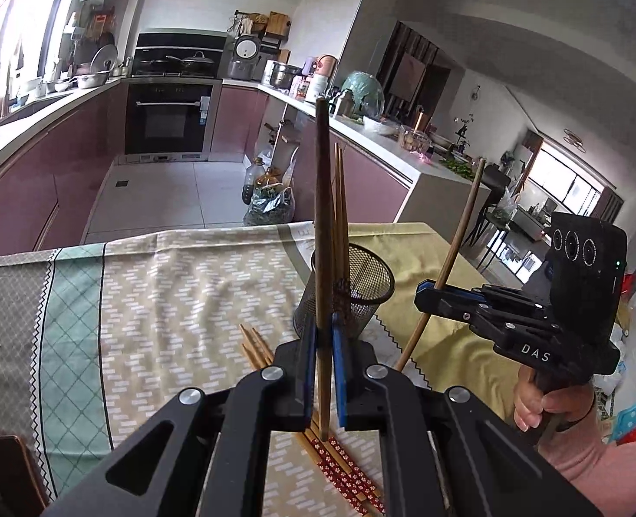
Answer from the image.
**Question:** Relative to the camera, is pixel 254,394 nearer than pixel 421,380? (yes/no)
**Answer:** yes

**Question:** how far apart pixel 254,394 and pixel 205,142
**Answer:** 253 cm

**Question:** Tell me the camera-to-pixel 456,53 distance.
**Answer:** 293 cm

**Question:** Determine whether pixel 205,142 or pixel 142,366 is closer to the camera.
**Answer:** pixel 142,366

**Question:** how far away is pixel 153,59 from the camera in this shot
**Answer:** 154 cm

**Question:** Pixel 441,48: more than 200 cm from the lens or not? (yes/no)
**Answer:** yes

